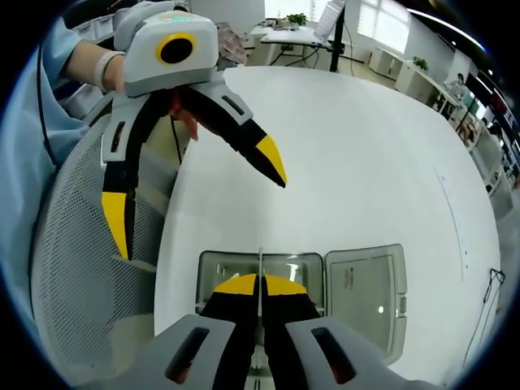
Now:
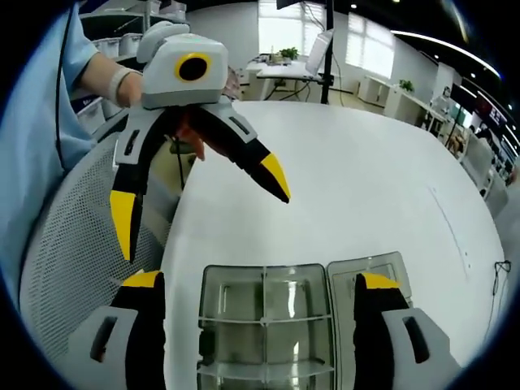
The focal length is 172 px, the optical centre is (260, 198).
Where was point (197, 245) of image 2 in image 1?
[195, 224]
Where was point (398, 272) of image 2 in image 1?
[397, 265]
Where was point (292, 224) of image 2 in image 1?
[294, 203]
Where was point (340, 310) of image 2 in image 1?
[333, 301]
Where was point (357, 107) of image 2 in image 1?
[368, 78]
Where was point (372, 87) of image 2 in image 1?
[384, 59]
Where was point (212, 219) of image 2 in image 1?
[210, 196]
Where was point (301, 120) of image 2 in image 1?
[308, 88]
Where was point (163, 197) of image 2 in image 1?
[160, 172]
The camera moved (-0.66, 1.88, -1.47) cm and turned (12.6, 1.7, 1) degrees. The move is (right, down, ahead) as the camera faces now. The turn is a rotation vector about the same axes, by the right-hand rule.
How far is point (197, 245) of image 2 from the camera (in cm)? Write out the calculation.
In image 1: (195, 224)
Lens distortion: too large to triangulate
Depth ~ 21.2 cm
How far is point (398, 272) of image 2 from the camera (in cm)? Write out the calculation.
In image 1: (397, 265)
Lens distortion: too large to triangulate
Depth ~ 14.6 cm
